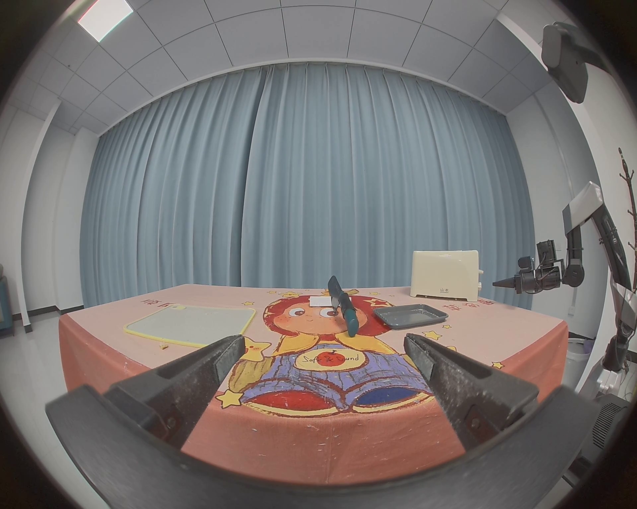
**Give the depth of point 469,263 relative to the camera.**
approximately 41.9 cm

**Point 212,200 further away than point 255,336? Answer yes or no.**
yes

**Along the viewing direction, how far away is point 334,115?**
approximately 120.3 cm

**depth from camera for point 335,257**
approximately 119.1 cm

